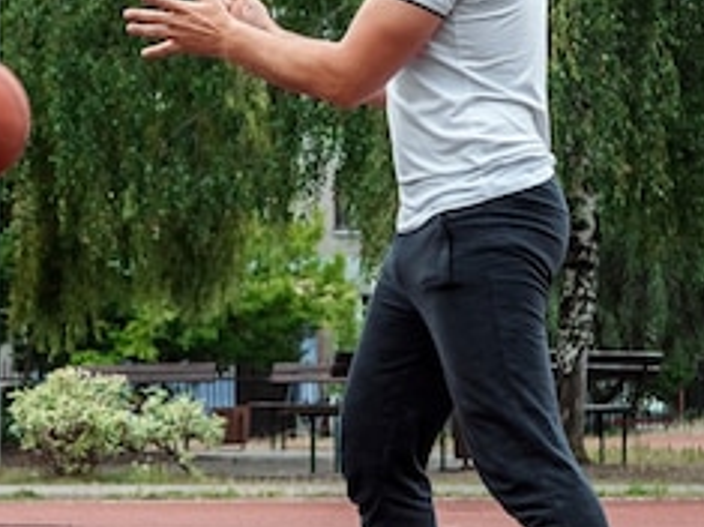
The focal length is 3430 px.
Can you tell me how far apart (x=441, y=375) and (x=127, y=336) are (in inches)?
1688

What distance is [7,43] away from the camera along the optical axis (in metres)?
29.6

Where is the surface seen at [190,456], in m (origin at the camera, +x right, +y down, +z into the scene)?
(-1.35, 1.62, 28.73)

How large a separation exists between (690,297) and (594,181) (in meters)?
28.1

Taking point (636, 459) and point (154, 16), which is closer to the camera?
point (154, 16)

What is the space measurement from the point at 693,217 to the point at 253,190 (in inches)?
147

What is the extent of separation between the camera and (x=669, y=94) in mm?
26309

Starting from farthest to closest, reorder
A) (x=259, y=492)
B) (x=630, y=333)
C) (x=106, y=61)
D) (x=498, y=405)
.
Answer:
1. (x=630, y=333)
2. (x=106, y=61)
3. (x=259, y=492)
4. (x=498, y=405)

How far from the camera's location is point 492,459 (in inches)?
297

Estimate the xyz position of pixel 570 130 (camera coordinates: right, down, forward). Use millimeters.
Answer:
(1619, -990, 25580)

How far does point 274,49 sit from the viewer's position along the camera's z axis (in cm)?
761

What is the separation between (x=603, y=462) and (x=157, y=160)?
4.84 m

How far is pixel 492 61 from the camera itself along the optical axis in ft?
25.3

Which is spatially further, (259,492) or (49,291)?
(49,291)

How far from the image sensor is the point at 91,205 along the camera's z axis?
2965 cm

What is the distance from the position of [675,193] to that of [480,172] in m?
21.0

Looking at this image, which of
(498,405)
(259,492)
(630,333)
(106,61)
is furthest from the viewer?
(630,333)

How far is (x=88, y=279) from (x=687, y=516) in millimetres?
10516

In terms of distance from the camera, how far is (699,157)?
2824 centimetres

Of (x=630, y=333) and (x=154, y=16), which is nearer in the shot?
(x=154, y=16)

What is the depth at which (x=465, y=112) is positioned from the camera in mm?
7668

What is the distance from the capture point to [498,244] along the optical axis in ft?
24.9

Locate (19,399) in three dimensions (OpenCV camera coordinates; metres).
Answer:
(-2.56, 1.05, 26.36)
